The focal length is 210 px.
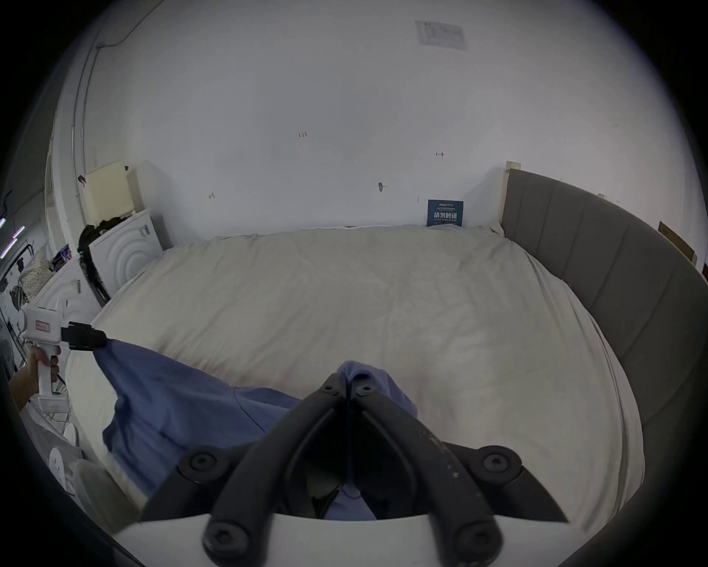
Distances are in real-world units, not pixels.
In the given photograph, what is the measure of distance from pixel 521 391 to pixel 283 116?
1240 mm

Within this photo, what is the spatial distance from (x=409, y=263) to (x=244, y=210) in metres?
0.962

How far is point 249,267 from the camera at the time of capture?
2.279 ft

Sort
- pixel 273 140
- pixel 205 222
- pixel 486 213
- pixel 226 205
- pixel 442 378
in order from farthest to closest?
1. pixel 205 222
2. pixel 226 205
3. pixel 486 213
4. pixel 273 140
5. pixel 442 378

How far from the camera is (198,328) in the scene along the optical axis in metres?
0.439

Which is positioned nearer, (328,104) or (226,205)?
(328,104)

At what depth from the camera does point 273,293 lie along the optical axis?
544 mm

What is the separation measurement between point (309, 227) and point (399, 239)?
506 millimetres

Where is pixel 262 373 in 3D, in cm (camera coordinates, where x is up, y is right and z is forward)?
(-16.5, -17.0, 34.4)

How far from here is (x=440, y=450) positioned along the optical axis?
0.047m

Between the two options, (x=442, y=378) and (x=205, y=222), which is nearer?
(x=442, y=378)

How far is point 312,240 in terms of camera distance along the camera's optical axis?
849mm

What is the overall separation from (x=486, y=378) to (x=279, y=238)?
932 millimetres

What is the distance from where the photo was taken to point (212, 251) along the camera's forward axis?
2.909ft

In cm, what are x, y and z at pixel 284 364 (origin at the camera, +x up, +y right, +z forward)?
(-15.0, -13.0, 35.8)

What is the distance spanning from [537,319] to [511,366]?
0.160 meters

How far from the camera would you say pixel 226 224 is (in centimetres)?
110.2

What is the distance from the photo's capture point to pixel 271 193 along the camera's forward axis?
967 mm

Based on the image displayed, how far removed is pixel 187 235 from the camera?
1184 mm

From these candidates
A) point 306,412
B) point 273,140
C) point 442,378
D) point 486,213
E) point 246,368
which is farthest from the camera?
point 486,213

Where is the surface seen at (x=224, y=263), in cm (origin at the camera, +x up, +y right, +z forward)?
(8.5, -53.1, 74.8)

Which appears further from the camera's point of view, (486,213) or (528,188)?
(486,213)

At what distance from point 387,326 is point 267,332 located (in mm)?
258
